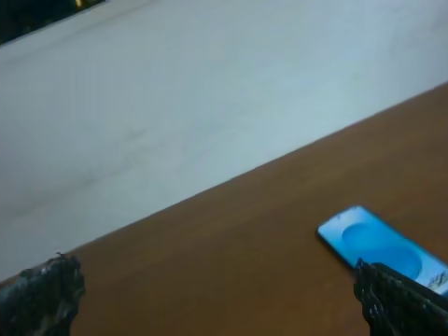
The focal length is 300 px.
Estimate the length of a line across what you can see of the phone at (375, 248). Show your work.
Real span ~ 15.8 cm
Edge pixels: (330, 218), (444, 295)
Span in pixels = sqrt((444 - 330)**2 + (295 - 218)**2) = 138 px
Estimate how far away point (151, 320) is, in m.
0.41
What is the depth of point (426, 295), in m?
0.07
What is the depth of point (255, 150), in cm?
63.8
